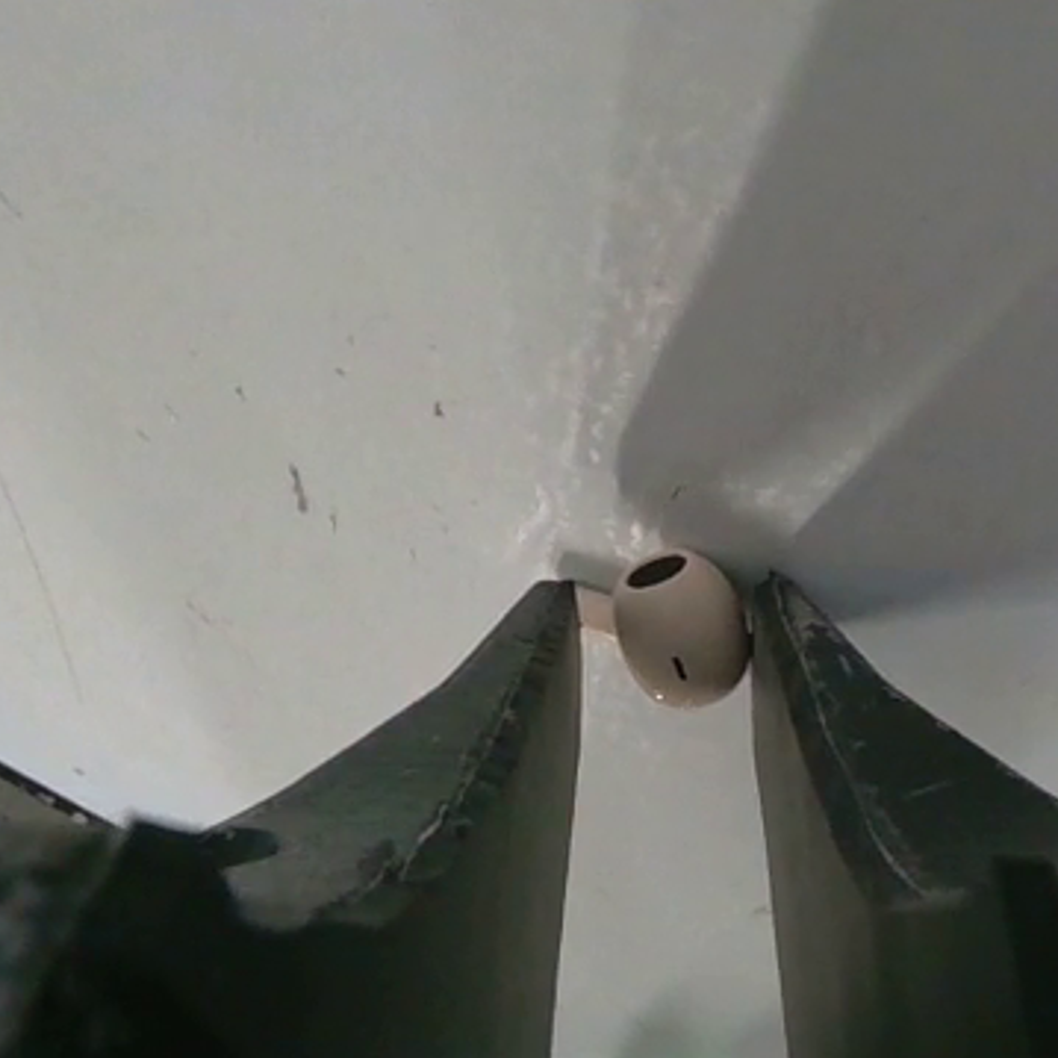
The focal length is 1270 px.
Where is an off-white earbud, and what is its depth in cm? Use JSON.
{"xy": [673, 614], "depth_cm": 14.3}
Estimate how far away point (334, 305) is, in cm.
14.5
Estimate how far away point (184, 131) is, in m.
0.134
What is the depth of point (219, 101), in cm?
12.9
